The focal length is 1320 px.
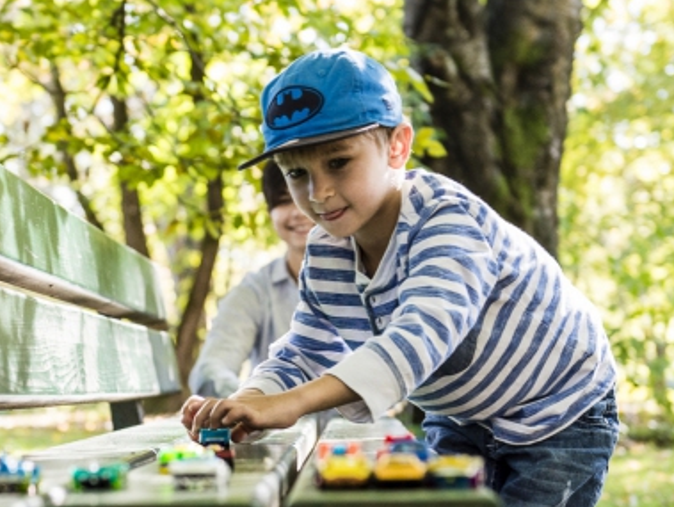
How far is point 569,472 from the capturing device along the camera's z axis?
8.80 ft

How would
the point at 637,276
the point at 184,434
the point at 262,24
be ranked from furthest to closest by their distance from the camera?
the point at 637,276
the point at 262,24
the point at 184,434

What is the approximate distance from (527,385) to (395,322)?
0.60 metres

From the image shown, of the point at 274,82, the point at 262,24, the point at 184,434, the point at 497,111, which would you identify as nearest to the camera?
the point at 274,82

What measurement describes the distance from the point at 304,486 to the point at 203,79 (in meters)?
4.06

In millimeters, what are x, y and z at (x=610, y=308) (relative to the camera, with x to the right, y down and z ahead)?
(2431, 487, 11641)

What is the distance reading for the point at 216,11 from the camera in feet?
20.4

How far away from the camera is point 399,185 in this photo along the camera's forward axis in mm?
2522

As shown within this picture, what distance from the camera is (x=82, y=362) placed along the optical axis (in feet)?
9.60

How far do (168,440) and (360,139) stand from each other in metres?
0.75

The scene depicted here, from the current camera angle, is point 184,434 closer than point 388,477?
No

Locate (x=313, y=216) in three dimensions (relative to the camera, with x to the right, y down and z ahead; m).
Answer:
(-0.04, -0.07, 2.52)

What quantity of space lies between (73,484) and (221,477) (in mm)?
199

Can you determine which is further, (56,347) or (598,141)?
(598,141)

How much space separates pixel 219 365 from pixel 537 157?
2967 mm

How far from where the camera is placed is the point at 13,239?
2.64 meters

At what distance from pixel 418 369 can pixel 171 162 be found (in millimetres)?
3406

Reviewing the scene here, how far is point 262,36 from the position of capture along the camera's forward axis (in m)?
5.93

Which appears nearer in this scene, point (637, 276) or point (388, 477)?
point (388, 477)

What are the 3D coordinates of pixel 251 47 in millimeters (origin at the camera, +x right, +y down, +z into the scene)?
(-390, -947, 6171)

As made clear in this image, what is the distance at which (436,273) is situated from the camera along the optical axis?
224 cm

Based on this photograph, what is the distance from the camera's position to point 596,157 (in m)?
16.4

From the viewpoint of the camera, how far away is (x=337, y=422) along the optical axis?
2997 mm
